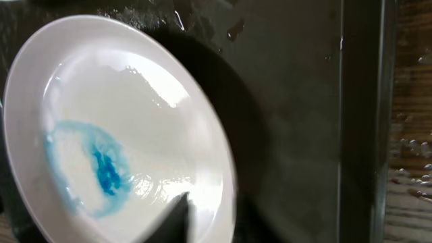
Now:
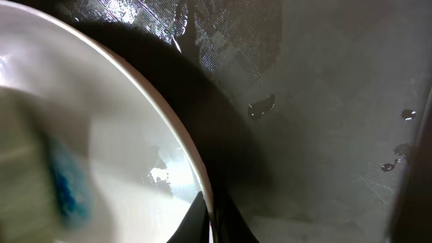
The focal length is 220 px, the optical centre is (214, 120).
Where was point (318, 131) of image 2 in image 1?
[276, 40]
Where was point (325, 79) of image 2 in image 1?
[275, 0]
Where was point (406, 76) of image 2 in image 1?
out of view
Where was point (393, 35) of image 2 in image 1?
out of view
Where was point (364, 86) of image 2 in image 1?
out of view
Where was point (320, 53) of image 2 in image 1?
out of view
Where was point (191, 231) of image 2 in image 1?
on the gripper
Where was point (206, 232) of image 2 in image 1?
on the gripper
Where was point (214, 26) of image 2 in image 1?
out of view
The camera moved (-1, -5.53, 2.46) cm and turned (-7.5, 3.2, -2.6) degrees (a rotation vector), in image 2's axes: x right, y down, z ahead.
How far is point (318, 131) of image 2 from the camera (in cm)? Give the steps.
Same point in image 1: (276, 40)
Lens distortion: small
Corrected for the turn = (276, 40) rotated by (7.5, -3.2, 2.6) degrees = (270, 10)
Disparity in y = 10 - 131 = -121 px
Pixels from centre = 10 - 120 = -110 px
Depth = (focal length * move down - pixels from centre * move ahead) / disparity = (220 * (-5.53) - (-110) * 2.46) / (-121) = (-1216.6 - (-270.6)) / (-121) = -946 / (-121) = 7.8 cm
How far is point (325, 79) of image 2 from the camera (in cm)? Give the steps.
Same point in image 1: (275, 0)
Lens distortion: small
Corrected for the turn = (275, 0) rotated by (7.5, -3.2, 2.6) degrees = (273, -35)
Disparity in y = -35 - 79 = -114 px
Pixels from centre = -35 - 120 = -155 px
Depth = (focal length * move down - pixels from centre * move ahead) / disparity = (220 * (-5.53) - (-155) * 2.46) / (-114) = (-1216.6 - (-381.3)) / (-114) = -835.3 / (-114) = 7.3 cm
